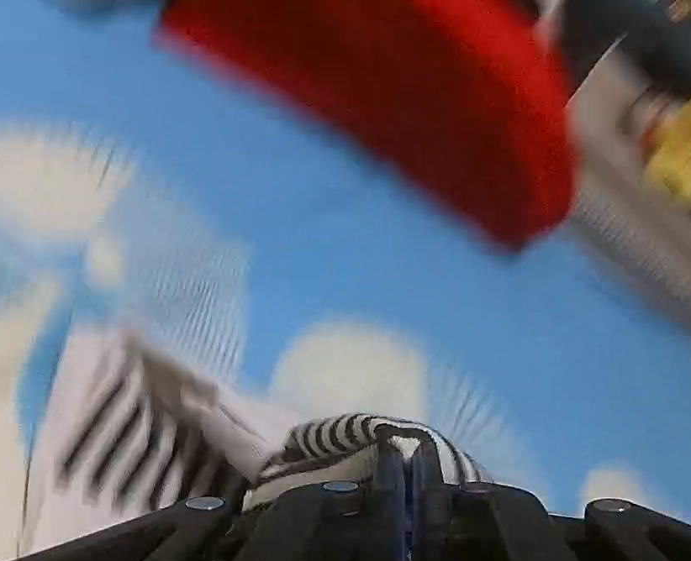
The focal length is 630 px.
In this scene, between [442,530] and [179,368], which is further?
[179,368]

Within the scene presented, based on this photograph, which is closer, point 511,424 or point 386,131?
point 511,424

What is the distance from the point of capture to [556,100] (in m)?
0.695

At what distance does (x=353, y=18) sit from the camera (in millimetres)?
624

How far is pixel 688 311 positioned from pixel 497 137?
0.835 meters

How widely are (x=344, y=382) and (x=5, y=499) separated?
0.269m

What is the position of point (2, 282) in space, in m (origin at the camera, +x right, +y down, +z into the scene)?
(-0.208, -0.001, 0.337)

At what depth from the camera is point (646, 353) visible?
0.892 meters

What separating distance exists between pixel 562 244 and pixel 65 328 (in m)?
0.856

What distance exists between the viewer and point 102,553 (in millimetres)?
77

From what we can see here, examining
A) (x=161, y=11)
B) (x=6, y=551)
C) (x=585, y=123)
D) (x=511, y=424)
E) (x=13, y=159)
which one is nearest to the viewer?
(x=6, y=551)

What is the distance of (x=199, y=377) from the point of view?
0.381m

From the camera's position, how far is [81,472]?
28.6cm

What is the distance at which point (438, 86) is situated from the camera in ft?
2.168

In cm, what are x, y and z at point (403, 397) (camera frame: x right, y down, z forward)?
(4.6, 9.4, 49.3)

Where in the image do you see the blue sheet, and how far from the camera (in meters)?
(7, 23), 0.520 meters

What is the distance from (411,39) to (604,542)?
0.625 m

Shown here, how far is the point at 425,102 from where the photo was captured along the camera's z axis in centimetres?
67.7
